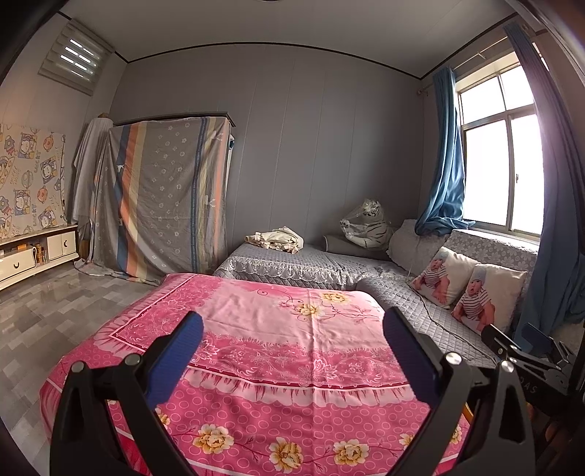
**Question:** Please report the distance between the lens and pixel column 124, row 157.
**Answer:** 1.74 meters.

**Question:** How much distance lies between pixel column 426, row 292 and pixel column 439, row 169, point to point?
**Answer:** 1.18 meters.

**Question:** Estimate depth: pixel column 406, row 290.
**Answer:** 1.34 meters.

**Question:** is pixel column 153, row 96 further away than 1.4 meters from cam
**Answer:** Yes.

